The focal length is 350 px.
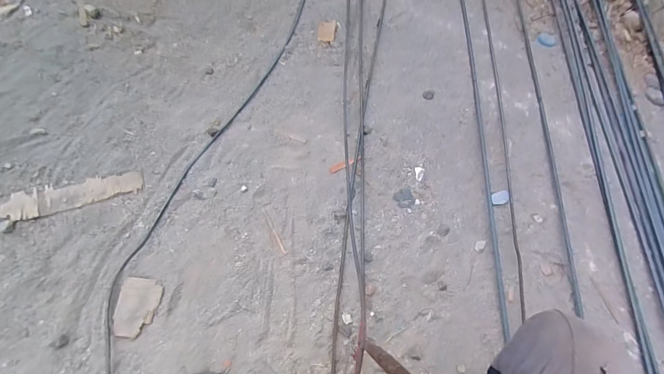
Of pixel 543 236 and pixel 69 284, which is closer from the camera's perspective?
pixel 69 284

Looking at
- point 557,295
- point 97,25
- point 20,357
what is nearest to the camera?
point 20,357

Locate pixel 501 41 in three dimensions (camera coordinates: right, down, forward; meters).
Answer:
(0.458, -0.394, 0.932)

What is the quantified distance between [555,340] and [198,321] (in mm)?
566

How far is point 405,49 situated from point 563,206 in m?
0.536

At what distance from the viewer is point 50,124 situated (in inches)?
29.08

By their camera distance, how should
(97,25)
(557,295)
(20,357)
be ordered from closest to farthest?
(20,357), (557,295), (97,25)

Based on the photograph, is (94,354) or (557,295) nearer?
(94,354)

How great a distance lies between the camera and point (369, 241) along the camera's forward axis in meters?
0.723

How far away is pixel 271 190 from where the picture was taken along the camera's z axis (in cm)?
74.4

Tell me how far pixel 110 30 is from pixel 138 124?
0.887 feet

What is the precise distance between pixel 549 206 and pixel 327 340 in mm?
564

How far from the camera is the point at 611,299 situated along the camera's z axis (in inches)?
27.44

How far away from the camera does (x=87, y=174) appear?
28.27 inches

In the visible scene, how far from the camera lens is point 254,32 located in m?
0.893

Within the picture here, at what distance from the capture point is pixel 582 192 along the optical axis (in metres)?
0.791

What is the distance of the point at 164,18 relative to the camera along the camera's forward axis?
880 millimetres

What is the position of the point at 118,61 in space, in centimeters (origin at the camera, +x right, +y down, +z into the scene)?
(-50.6, -29.7, 82.0)

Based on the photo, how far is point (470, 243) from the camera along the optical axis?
737mm

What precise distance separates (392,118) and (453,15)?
1.243 ft

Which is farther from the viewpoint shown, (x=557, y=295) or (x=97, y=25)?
(x=97, y=25)

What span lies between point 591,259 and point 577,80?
1.589ft

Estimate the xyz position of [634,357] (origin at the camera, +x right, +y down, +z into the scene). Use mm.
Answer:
(575, 324, 655)
